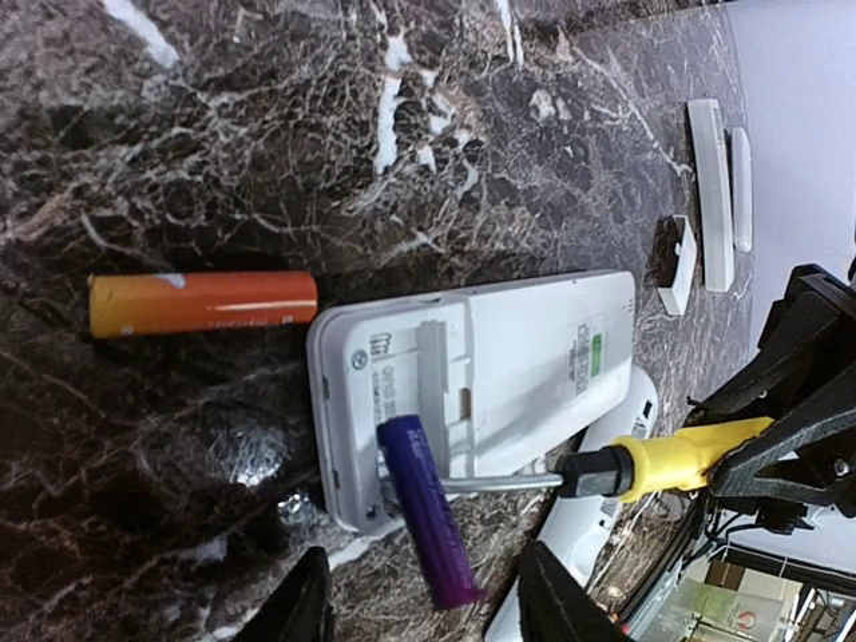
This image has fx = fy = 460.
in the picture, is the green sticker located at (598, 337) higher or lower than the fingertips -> higher
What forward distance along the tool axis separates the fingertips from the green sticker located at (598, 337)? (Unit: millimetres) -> approximately 74 mm
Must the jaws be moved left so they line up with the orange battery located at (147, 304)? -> yes
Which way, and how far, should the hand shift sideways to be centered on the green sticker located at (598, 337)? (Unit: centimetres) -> right by 6.0 cm
